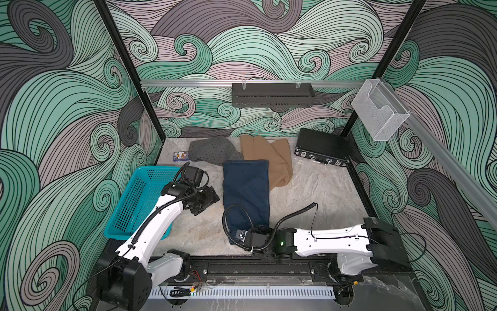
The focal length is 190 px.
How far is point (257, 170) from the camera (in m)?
1.02
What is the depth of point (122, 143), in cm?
86.9
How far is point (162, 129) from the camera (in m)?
1.23
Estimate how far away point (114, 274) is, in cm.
42.7
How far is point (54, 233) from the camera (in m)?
0.56
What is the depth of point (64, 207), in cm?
59.2
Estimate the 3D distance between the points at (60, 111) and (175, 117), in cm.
60.9
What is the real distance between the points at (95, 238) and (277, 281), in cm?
71.5
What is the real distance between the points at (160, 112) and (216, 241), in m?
0.80
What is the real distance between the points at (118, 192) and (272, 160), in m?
0.77
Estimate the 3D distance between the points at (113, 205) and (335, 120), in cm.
127.3
